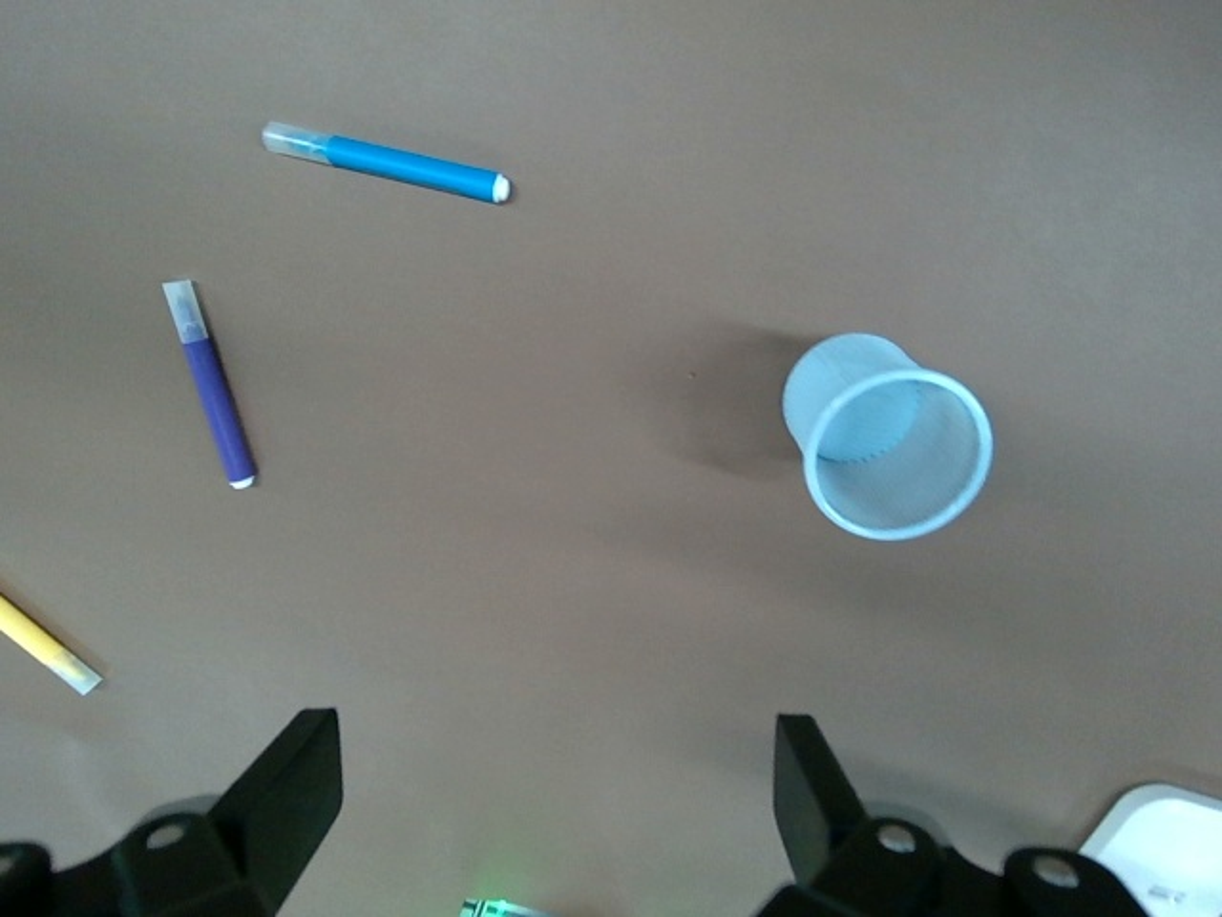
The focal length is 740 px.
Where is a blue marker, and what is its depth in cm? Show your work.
Pixel: (388, 163)
Opposite edges: (261, 134), (513, 191)
Apparent size = √((513 - 261)² + (191 - 134)²) = 258 px
True size ≈ 14.1 cm
Distance from the camera = focal length · true size / apparent size = 740 · 14.1 / 258 = 40.4 cm
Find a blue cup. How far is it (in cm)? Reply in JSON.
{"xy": [888, 436], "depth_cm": 45.4}
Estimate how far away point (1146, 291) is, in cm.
42.0
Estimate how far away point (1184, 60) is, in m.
0.38
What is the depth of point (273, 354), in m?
0.46
